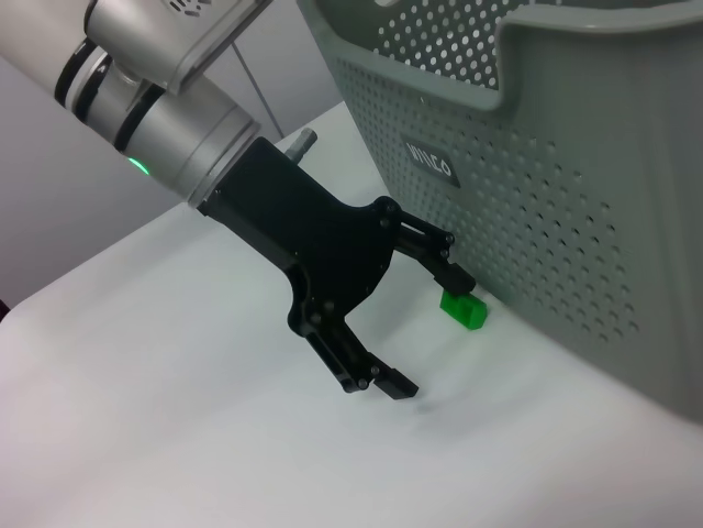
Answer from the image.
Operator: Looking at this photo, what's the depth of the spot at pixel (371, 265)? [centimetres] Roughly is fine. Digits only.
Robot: 32
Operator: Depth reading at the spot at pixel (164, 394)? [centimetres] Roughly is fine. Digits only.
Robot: 47
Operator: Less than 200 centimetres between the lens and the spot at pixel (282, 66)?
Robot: Yep.
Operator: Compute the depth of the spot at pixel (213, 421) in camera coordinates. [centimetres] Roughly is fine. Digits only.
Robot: 42
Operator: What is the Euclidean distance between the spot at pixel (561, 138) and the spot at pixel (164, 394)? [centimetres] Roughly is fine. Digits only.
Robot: 34
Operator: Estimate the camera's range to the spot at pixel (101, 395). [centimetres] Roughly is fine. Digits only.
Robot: 50
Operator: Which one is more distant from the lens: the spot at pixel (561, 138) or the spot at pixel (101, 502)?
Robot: spot at pixel (101, 502)
